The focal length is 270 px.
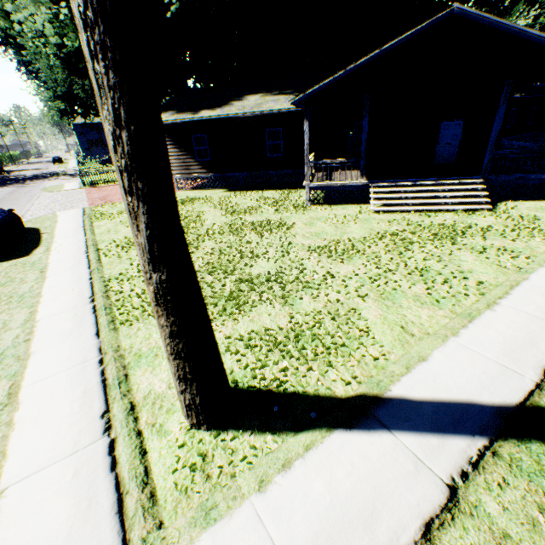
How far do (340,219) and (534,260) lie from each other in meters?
6.18

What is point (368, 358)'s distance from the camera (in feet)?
15.1

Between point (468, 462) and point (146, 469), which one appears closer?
point (468, 462)

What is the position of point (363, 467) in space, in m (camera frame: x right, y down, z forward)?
(1.02, 2.20, 3.07)

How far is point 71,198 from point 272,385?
23124mm

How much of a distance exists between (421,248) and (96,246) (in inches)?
453

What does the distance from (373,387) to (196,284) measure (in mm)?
2947

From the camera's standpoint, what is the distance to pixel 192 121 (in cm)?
1759

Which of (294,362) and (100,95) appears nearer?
(100,95)

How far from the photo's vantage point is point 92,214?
15.4 meters

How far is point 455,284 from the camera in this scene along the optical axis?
639 centimetres

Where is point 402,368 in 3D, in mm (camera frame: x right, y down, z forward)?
(2022, 1491, 4242)

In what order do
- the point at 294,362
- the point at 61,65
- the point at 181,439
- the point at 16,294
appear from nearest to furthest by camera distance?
the point at 181,439, the point at 294,362, the point at 16,294, the point at 61,65

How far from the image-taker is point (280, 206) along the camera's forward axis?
13.9 metres

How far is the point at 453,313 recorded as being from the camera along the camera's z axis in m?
5.47

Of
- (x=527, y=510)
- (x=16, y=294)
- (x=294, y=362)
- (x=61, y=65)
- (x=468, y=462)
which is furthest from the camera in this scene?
(x=61, y=65)

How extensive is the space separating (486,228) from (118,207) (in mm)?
18369

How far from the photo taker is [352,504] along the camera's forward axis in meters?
2.79

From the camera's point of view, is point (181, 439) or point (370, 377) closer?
point (181, 439)

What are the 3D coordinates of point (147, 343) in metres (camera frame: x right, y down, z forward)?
(-2.45, 1.40, 5.36)

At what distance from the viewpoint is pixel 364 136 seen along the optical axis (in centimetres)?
1179

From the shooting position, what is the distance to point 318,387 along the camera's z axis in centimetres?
418

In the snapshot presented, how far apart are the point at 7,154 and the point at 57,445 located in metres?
110
